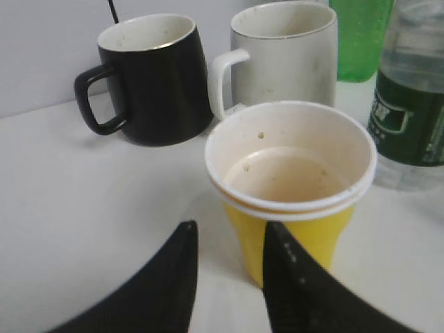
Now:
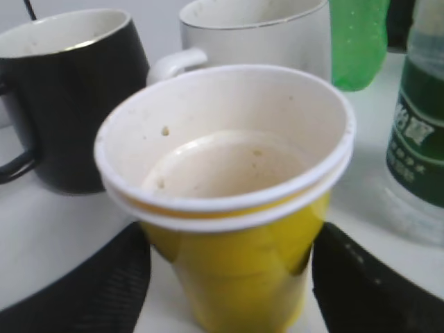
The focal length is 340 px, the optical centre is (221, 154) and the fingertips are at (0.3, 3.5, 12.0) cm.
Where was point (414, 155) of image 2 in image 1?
[379, 127]
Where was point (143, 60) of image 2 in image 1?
[201, 54]
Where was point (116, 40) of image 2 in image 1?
[186, 41]
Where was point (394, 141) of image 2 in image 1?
[370, 119]
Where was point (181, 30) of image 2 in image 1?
[230, 35]
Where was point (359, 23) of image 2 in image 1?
[363, 31]
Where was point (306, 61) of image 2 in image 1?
[317, 63]
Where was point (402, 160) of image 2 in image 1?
[373, 131]
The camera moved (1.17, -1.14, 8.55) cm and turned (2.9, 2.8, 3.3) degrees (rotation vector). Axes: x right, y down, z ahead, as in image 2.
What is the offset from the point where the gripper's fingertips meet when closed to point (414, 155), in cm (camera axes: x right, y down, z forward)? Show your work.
In image 1: (379, 127)
Lens distortion: small
With the camera's turn undone = (379, 127) rotated by (-2.9, -2.8, -3.3) degrees = (357, 136)
Parallax in x = 357 - 414 = -57 px
Pixels from centre = 357 - 221 = 136 px
Depth = (focal length × move right - pixels from centre × move ahead) / parallax = (340 × 1.17 - 136 × 8.55) / (-57) = (397.8 - 1162.8) / (-57) = -765 / (-57) = 13.4 cm
Right of the camera = (x - centre x) × depth / focal length = (414 - 221) × 13.4 / 340 = 7.6 cm
Down from the camera = (y - centre y) × depth / focal length = (155 - 154) × 13.4 / 340 = 0.0 cm
From the fingertips = (right, down, depth) - fingertips = (7.6, 0.0, 13.4) - (0.3, 3.5, 12.0) = (7.3, -3.5, 1.4) cm
Between the fingers? no
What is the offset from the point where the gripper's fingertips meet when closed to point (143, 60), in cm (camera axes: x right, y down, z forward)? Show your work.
In image 1: (201, 54)
Lens distortion: small
With the camera's turn undone = (201, 54) rotated by (-2.9, -2.8, -3.3) degrees = (179, 74)
Parallax in x = 179 - 143 = 36 px
Pixels from centre = 179 - 221 = -42 px
Depth = (focal length × move right - pixels from centre × move ahead) / parallax = (340 × 1.17 - (-42) × 8.55) / 36 = (397.8 - (-359.1)) / 36 = 756.9 / 36 = 21.0 cm
Right of the camera = (x - centre x) × depth / focal length = (143 - 221) × 21.0 / 340 = -4.8 cm
Down from the camera = (y - centre y) × depth / focal length = (60 - 154) × 21.0 / 340 = -5.8 cm
From the fingertips = (right, down, depth) - fingertips = (-4.8, -5.8, 21.0) - (0.3, 3.5, 12.0) = (-5.1, -9.3, 9.0) cm
Between the fingers? no
